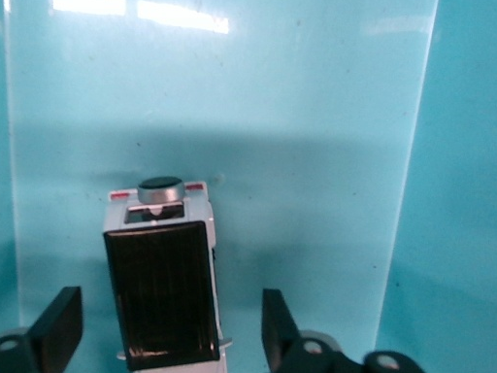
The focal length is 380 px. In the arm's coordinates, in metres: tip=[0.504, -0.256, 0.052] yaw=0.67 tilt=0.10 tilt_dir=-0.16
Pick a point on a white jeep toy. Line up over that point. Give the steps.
White jeep toy: pixel (166, 297)
Spot straight below the gripper: (174, 304)
Gap right in the picture ≈ -0.003 m
Gap up in the picture ≈ 0.005 m
Picture right, in the arm's axes = (cos(yaw), sin(yaw)) = (cos(0.67), sin(0.67)) = (0.784, 0.621)
Picture up, in the arm's axes = (-sin(yaw), cos(yaw)) = (-0.621, 0.784)
Move = gap right · picture right + gap up · picture up = -0.003 · (0.784, 0.621) + 0.005 · (-0.621, 0.784) = (-0.005, 0.002) m
Goal = tip + move = (0.504, -0.256) + (-0.005, 0.002) = (0.499, -0.254) m
Distance to move = √((-0.005)² + 0.002²) = 0.005 m
Lined up to begin with (within 0.02 m)? 0.005 < 0.02, so yes
